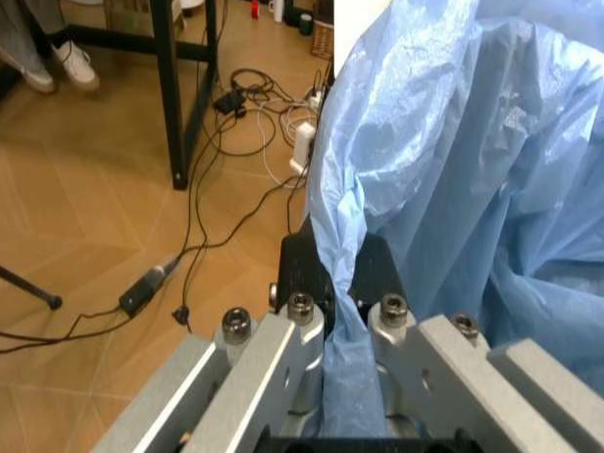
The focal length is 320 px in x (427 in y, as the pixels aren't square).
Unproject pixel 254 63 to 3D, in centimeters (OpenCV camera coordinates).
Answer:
(-29.9, -77.2, 199.5)

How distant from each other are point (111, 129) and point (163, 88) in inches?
22.72

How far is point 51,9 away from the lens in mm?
1318

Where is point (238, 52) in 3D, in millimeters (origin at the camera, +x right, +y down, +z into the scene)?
(-407, -842, 2040)

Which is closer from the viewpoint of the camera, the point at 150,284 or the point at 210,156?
the point at 150,284

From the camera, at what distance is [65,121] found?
57.11 inches

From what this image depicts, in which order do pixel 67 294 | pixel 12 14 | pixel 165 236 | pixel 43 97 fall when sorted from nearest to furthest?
pixel 67 294 → pixel 165 236 → pixel 12 14 → pixel 43 97

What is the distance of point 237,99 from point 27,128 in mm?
940

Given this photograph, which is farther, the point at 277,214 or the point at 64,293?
the point at 277,214

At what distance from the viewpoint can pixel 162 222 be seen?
3.985ft

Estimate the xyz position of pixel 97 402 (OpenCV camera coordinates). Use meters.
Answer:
(-0.554, 0.357, 0.852)

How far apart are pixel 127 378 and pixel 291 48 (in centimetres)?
184.3

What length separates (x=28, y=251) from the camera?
3.499ft

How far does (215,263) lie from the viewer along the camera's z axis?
114.5 cm

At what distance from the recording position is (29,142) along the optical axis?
1.346 m

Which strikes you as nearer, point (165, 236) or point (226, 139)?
point (165, 236)

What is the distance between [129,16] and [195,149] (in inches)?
33.04

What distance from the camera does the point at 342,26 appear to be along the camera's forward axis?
434 millimetres

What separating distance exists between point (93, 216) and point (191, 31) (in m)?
1.336

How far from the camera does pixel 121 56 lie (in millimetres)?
1818

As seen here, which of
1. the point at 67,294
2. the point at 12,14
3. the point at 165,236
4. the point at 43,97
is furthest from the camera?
the point at 43,97

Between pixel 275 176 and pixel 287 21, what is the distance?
1.374 m

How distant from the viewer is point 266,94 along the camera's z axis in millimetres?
1804
